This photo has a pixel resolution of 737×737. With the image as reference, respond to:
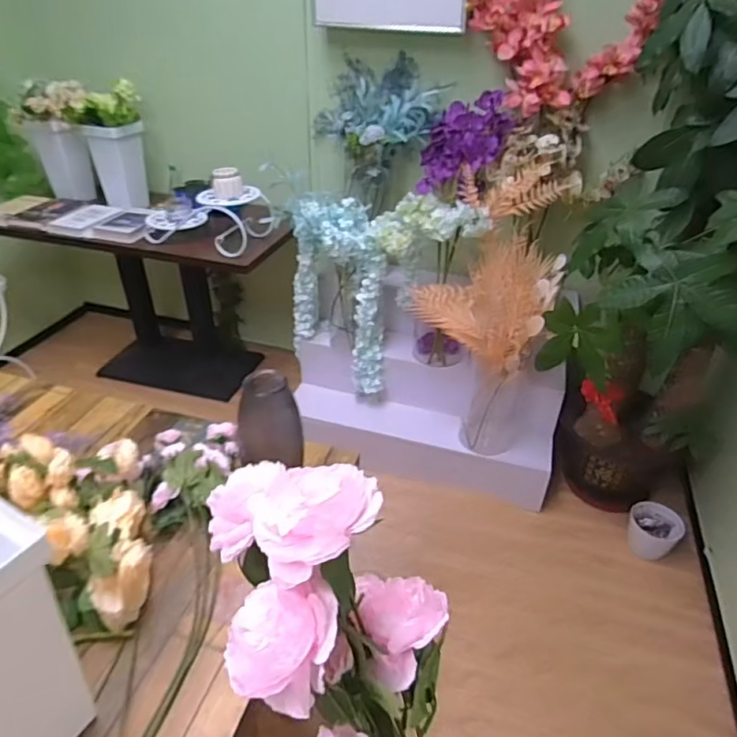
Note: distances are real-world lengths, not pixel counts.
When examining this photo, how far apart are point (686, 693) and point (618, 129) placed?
1.567 metres

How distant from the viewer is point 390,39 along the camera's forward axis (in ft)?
5.590

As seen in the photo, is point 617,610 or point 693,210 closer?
point 693,210

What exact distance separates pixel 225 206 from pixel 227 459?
3.511 feet

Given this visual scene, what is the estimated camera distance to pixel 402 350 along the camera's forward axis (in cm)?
194.9

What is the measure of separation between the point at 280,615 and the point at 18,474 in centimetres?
74.6

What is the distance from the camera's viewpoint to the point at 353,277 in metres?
1.826

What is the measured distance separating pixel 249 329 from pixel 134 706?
194.6 cm

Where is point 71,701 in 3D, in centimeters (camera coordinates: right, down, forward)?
(-35.9, 40.3, 66.2)

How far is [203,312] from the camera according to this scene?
7.795 feet

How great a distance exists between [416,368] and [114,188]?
1.325 m

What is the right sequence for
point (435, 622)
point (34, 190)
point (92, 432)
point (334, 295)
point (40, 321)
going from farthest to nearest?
point (40, 321), point (34, 190), point (334, 295), point (92, 432), point (435, 622)

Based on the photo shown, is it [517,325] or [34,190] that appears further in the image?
[34,190]

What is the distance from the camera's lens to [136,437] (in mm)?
1140

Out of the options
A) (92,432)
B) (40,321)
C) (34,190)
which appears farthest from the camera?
(40,321)

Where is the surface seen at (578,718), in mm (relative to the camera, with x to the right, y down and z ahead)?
(543, 904, 1413)

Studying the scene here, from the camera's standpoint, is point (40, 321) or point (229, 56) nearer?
point (229, 56)

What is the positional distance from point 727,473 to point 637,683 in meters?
0.693

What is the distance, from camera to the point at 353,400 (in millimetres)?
2037

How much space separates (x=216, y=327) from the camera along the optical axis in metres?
2.503

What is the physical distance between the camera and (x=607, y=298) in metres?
1.277

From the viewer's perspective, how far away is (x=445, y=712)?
4.706 feet

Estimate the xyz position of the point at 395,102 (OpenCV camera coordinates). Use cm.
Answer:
(8.5, -83.2, 171.4)
